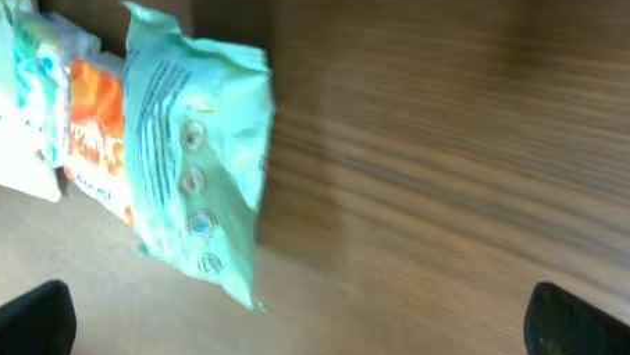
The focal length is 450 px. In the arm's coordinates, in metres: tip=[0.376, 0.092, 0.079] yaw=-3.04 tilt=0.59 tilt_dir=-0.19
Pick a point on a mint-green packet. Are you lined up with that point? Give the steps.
Mint-green packet: pixel (200, 107)
Going straight down, the gripper lands at: (422, 184)
Gap right in the image ~ -0.071 m
Gap up in the image ~ 0.026 m
Image right, in the arm's axes = (cos(yaw), sin(yaw)) = (cos(-3.04), sin(-3.04)) = (-0.995, -0.101)
Image up, in the arm's axes = (-sin(yaw), cos(yaw)) = (0.101, -0.995)
Move = gap right * image right + gap up * image up = -0.071 * (-0.995, -0.101) + 0.026 * (0.101, -0.995) = (0.073, -0.019) m
New position = tip + move = (0.376, 0.092) + (0.073, -0.019) = (0.449, 0.073) m
Length of the move = sqrt(0.073**2 + (-0.019)**2) = 0.075 m
Lined up (within 0.02 m)? 0.075 >= 0.02, so no
